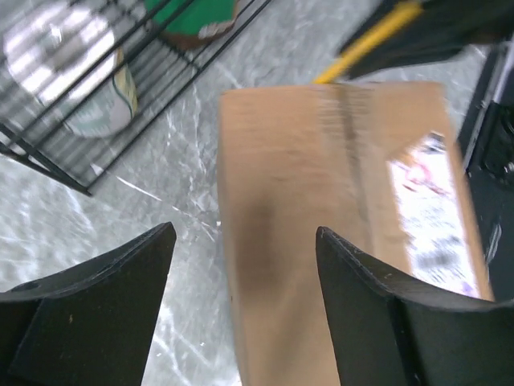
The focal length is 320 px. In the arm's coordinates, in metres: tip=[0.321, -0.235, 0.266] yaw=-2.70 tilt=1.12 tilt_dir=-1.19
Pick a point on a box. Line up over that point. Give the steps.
Box: at (336, 157)
Where the gripper would land: (235, 243)
Gap right in the picture: about 0.072 m
Gap up in the picture: about 0.063 m
Picture right, in the arm's axes = (cos(yaw), sin(yaw)) = (cos(-2.70), sin(-2.70)) = (-0.904, -0.427)
Picture up, in the arm's axes = (-sin(yaw), cos(yaw)) = (0.427, -0.904)
Move = gap right * picture right + gap up * picture up = 0.072 * (-0.904, -0.427) + 0.063 * (0.427, -0.904) = (-0.038, -0.088) m
Target = tip + move = (0.321, -0.235) + (-0.038, -0.088) = (0.283, -0.323) m
Length of the move = sqrt((-0.038)^2 + (-0.088)^2) = 0.096 m
Lined up already (within 0.02 m)? 0.096 >= 0.02, so no
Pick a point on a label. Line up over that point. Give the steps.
Label: at (422, 176)
Where the gripper would land: (235, 243)
Gap right in the picture: about 0.140 m
Gap up in the picture: about 0.053 m
Picture right, in the arm's axes = (cos(yaw), sin(yaw)) = (cos(-2.70), sin(-2.70)) = (-0.904, -0.427)
Picture up, in the arm's axes = (-sin(yaw), cos(yaw)) = (0.427, -0.904)
Move = gap right * picture right + gap up * picture up = 0.140 * (-0.904, -0.427) + 0.053 * (0.427, -0.904) = (-0.104, -0.108) m
Target = tip + move = (0.321, -0.235) + (-0.104, -0.108) = (0.217, -0.343) m
Length of the move = sqrt((-0.104)^2 + (-0.108)^2) = 0.150 m
Lined up already (within 0.02 m)? 0.150 >= 0.02, so no
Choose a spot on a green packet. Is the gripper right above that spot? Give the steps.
Green packet: at (207, 19)
Where the gripper would land: (235, 243)
Gap right in the picture: about -0.034 m
Gap up in the picture: about 0.276 m
Picture right, in the arm's axes = (cos(yaw), sin(yaw)) = (cos(-2.70), sin(-2.70)) = (-0.904, -0.427)
Picture up, in the arm's axes = (-sin(yaw), cos(yaw)) = (0.427, -0.904)
Move = gap right * picture right + gap up * picture up = -0.034 * (-0.904, -0.427) + 0.276 * (0.427, -0.904) = (0.149, -0.235) m
Target = tip + move = (0.321, -0.235) + (0.149, -0.235) = (0.470, -0.470) m
Length of the move = sqrt(0.149^2 + (-0.235)^2) = 0.278 m
Lined up (within 0.02 m)? 0.278 >= 0.02, so no
